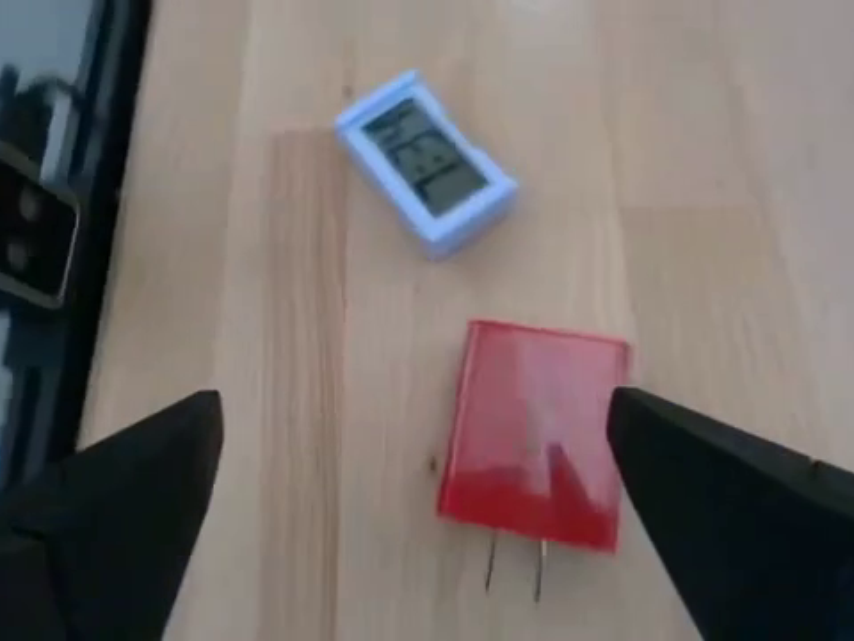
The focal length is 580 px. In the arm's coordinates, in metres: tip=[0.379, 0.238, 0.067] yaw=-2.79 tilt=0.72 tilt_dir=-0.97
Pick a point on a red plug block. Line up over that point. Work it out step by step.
Red plug block: pixel (539, 428)
Going straight down, the gripper lands at: (446, 448)
Error right in the picture ≈ 0.024 m
Error up in the picture ≈ 0.005 m
Picture right, in the arm's axes = (cos(yaw), sin(yaw)) = (cos(-2.79), sin(-2.79)) = (-0.939, -0.344)
Picture up, in the arm's axes = (-sin(yaw), cos(yaw)) = (0.344, -0.939)
Move = error right · picture right + error up · picture up = 0.024 · (-0.939, -0.344) + 0.005 · (0.344, -0.939) = (-0.021, -0.013) m
Goal = tip + move = (0.379, 0.238) + (-0.021, -0.013) = (0.358, 0.225) m
Distance to move = √((-0.021)² + (-0.013)²) = 0.025 m
Already lined up (within 0.02 m)? 0.025 ≥ 0.02, so no
